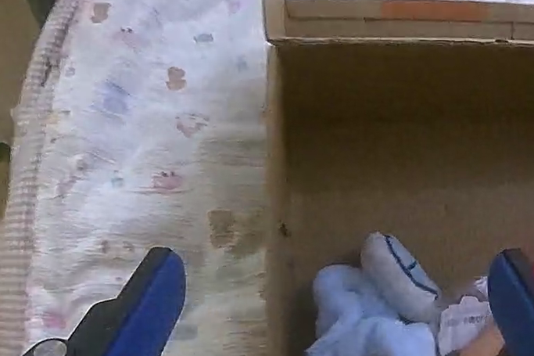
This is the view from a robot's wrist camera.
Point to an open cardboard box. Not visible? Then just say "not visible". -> (499, 92)
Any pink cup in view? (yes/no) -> No
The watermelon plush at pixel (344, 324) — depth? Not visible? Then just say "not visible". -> not visible
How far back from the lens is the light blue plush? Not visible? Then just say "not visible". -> The depth is 0.228 m.
